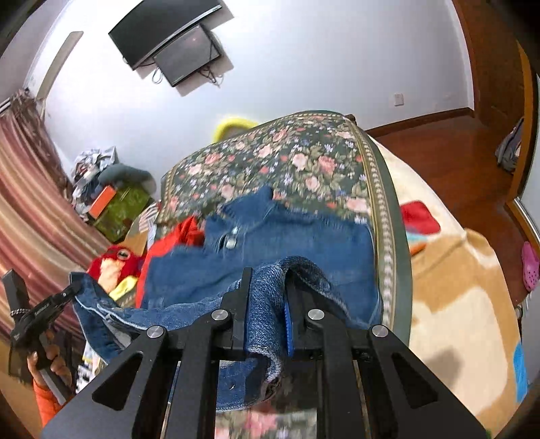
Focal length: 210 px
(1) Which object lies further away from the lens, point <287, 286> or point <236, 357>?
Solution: point <287, 286>
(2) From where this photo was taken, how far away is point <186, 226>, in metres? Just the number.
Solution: 0.531
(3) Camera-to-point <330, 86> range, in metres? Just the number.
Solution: 1.125
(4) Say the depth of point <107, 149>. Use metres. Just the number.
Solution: 1.401
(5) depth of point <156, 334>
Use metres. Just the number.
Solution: 0.062
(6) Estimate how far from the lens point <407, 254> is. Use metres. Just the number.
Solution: 0.264
